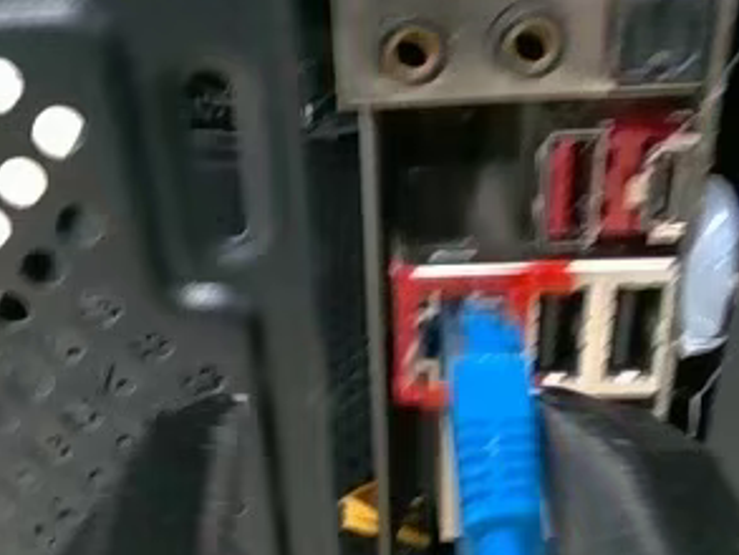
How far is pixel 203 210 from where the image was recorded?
0.11 m

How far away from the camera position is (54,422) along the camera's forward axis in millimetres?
127

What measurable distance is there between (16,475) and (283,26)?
71mm

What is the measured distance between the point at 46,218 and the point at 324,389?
0.135ft

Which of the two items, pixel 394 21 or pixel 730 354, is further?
pixel 730 354

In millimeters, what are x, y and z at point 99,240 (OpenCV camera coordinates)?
(-31, -4, 113)

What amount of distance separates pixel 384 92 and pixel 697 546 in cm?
6.0

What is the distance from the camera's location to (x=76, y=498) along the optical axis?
0.13 m

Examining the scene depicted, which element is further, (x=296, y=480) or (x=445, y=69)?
(x=296, y=480)

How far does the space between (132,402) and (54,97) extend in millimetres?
42

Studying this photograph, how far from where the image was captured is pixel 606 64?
11.0cm

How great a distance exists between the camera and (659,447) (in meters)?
0.08

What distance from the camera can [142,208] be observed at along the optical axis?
112 mm

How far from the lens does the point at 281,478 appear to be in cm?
13.5

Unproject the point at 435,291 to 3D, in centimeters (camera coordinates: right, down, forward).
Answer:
(0.8, 0.2, 12.3)

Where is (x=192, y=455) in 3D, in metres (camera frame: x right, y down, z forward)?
(-0.015, 0.015, 0.082)

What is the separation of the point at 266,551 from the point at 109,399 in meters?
0.04

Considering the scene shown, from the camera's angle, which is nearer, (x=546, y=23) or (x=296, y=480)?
(x=546, y=23)

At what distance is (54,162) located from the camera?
0.11m

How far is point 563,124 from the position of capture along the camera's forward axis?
4.54 inches
